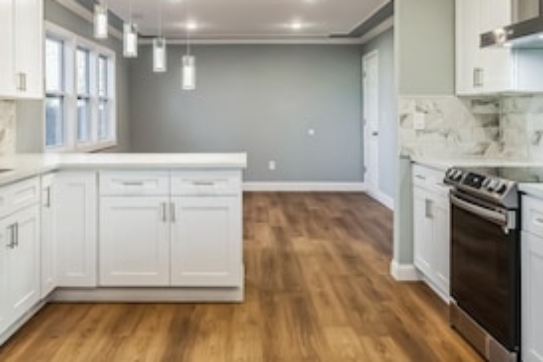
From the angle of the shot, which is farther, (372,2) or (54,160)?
(372,2)

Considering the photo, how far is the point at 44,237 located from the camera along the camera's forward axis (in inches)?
141

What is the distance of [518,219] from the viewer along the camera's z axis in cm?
276

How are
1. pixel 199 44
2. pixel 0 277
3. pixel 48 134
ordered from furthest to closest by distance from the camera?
pixel 199 44, pixel 48 134, pixel 0 277

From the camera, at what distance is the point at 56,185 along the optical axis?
367cm

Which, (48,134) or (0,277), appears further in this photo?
(48,134)

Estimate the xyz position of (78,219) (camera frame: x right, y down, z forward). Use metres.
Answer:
(-1.23, 0.23, 3.72)

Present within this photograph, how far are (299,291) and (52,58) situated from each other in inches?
136

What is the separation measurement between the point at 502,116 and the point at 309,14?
126 inches

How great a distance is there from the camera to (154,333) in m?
3.39

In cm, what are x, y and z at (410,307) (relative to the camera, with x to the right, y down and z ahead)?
(86, 77, 389)

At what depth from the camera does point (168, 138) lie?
9051 millimetres

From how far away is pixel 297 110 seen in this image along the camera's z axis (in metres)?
9.06

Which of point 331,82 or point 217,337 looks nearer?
point 217,337

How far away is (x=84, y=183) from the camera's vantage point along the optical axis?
12.1 ft

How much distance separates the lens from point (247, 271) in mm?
4685

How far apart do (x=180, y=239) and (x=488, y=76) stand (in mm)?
2216

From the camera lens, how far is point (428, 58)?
4.29m

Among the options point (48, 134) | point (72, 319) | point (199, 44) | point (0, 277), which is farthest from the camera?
point (199, 44)

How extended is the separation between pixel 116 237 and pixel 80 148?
2919 mm

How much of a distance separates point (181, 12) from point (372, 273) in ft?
12.3

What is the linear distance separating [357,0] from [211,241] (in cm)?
342

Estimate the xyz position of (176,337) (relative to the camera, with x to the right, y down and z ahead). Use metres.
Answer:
(-0.54, 0.84, 3.35)
